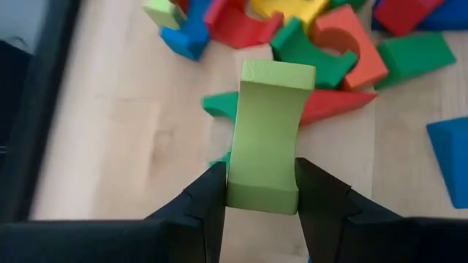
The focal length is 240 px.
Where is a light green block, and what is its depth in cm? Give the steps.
Position in the image: (276, 82)
Edge pixels: (260, 211), (280, 62)
Apparent span = √((280 - 260)² + (211 - 62)²) = 150 px
Real span ≈ 5.9 cm
Distance = focal length × real span / apparent span = 240 × 5.9 / 150 = 9.4 cm
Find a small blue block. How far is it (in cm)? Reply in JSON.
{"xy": [187, 40], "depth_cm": 19.6}
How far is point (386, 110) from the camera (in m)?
0.189
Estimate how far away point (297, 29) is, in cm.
18.3
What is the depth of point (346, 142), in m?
0.190
